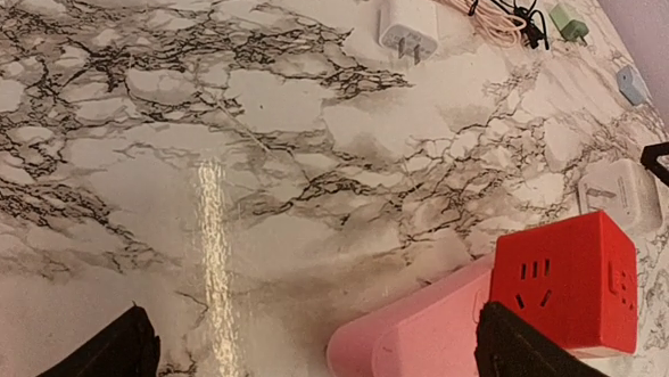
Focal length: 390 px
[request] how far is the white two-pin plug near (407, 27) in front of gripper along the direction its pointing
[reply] 196 millimetres along the approach axis.
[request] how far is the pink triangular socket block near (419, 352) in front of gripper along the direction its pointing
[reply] 20 millimetres along the approach axis.
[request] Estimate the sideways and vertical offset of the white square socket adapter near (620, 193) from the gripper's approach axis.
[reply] It's 252 millimetres to the right and 60 millimetres down in the gripper's frame.
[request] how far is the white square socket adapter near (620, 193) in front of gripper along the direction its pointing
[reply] 139 millimetres along the approach axis.
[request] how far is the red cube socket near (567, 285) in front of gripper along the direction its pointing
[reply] 27 millimetres along the approach axis.
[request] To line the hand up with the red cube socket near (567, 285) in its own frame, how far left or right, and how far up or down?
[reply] Aligning the claw with the red cube socket near (567, 285) in the end effector's frame takes 104 millimetres to the right and 23 millimetres down.
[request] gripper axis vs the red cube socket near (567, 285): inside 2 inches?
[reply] No
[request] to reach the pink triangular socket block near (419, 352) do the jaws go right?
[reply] Yes
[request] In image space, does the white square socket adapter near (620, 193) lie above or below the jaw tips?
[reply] The white square socket adapter near (620, 193) appears above the jaw tips in the photo.
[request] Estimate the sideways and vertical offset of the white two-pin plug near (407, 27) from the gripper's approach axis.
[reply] To line the gripper up with the white two-pin plug near (407, 27) in its own frame, it should move 64 millimetres to the right and 47 millimetres up.
